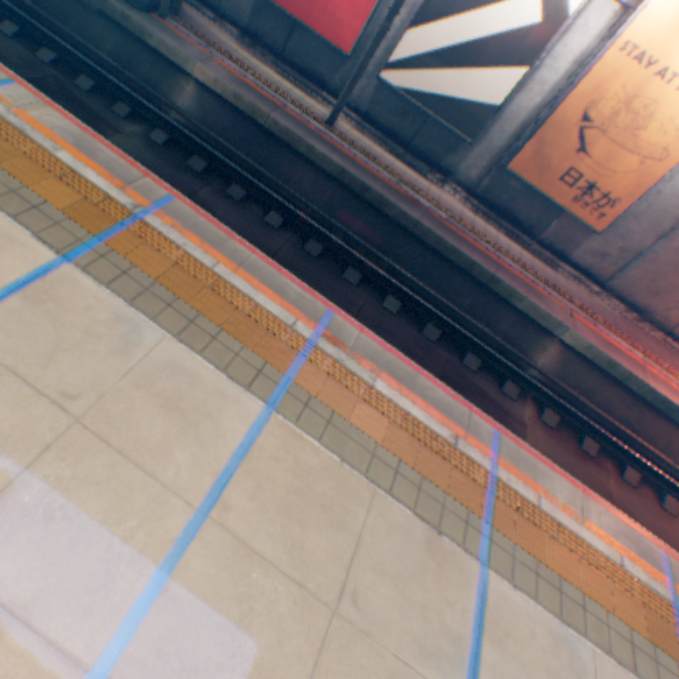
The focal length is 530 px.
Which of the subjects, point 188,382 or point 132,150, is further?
point 132,150

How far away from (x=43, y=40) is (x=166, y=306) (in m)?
8.59

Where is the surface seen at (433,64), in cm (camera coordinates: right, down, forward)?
(201, -612, 1185)

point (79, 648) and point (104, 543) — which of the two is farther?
point (104, 543)

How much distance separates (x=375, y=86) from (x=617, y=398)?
30.2 feet

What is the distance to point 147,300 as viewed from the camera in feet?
20.1

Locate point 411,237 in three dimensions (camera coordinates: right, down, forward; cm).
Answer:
(155, -230, 1200)

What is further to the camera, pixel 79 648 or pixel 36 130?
pixel 36 130

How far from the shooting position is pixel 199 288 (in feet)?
22.1

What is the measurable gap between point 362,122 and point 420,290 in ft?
15.6

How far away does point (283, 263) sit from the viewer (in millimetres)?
10217

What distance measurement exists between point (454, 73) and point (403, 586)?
34.9 ft

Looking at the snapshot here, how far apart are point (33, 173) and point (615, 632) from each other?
923 centimetres

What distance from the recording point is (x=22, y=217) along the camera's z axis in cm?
586

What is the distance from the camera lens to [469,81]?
466 inches

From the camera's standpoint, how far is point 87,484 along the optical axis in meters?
4.42

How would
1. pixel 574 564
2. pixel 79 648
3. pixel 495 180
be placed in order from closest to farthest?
pixel 79 648
pixel 574 564
pixel 495 180

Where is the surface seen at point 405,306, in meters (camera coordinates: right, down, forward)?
(1.34, -0.72, 11.55)

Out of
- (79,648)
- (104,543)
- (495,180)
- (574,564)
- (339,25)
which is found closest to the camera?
(79,648)

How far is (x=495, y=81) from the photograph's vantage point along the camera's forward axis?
11.7m

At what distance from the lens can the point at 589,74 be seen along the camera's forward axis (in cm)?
1122

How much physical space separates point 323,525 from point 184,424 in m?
1.76

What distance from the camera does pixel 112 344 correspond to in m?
5.44
